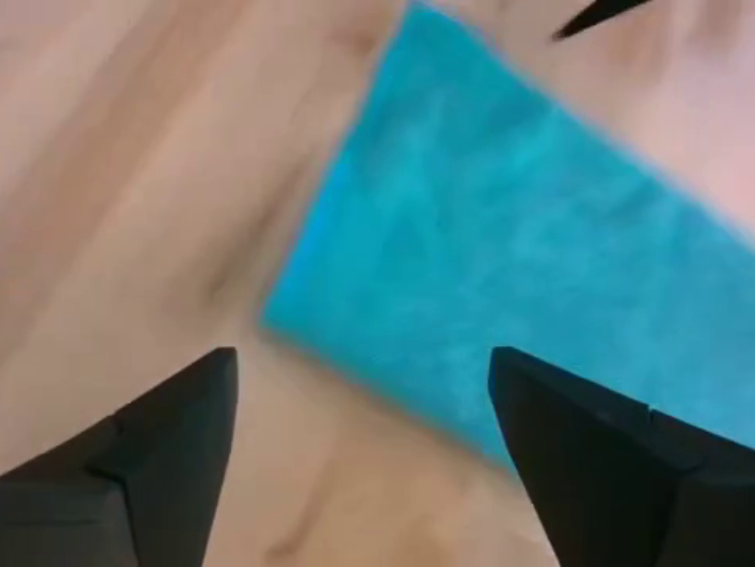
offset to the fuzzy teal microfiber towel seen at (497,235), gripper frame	51 mm to the right / 7 mm up / 87 mm forward
